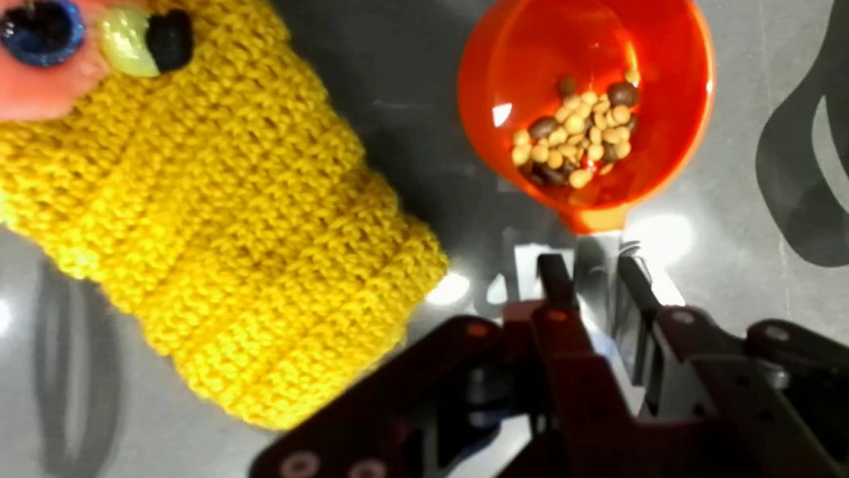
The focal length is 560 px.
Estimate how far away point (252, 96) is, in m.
0.198
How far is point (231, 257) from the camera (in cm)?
20.5
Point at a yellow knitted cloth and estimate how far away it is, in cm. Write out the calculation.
Position in the image: (199, 196)
Opposite edges: (123, 310), (321, 84)
Size in the image = √((321 − 123)² + (310 − 84)²) = 300 px
Physical size ≈ 11.8 cm
Depth = focal length × physical size / size in the image = 560 × 11.8 / 300 = 22.0 cm
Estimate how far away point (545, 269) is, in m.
0.157
